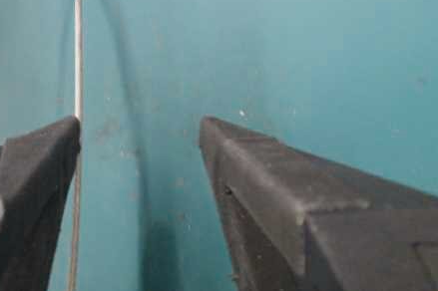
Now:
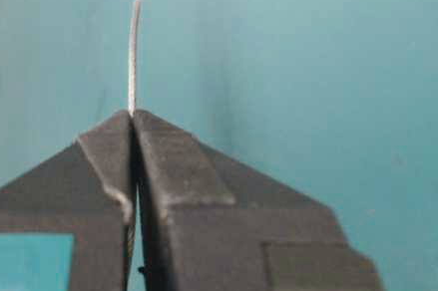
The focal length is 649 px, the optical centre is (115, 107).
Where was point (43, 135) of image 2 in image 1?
[62, 52]
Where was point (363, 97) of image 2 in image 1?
[390, 18]
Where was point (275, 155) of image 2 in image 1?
[299, 75]
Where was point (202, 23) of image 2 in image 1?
out of view
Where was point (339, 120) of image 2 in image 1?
[365, 40]
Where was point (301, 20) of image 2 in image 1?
out of view
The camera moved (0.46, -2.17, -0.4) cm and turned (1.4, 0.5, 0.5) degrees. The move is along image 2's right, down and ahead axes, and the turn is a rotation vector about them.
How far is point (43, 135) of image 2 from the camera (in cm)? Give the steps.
Match in image 1: (62, 52)
Lens distortion: small
Corrected for the turn = (62, 52) rotated by (-1.4, -0.5, -0.5) degrees = (56, 68)
Disparity in y = 68 − 135 = -67 px
Pixels from centre = 68 − 107 = -39 px
Depth = (focal length × move down − pixels from centre × move ahead) ÷ disparity = (649 × (-2.17) − (-39) × (-0.4)) ÷ (-67) = (-1408.33 − 15.6) ÷ (-67) = -1423.93 ÷ (-67) = 21.3 cm
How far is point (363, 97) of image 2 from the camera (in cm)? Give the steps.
Match in image 1: (390, 18)
Lens distortion: small
Corrected for the turn = (390, 18) rotated by (-1.4, -0.5, -0.5) degrees = (382, 32)
Disparity in y = 32 − 97 = -65 px
Pixels from centre = 32 − 107 = -75 px
Depth = (focal length × move down − pixels from centre × move ahead) ÷ disparity = (649 × (-2.17) − (-75) × (-0.4)) ÷ (-65) = (-1408.33 − 30) ÷ (-65) = -1438.33 ÷ (-65) = 22.1 cm
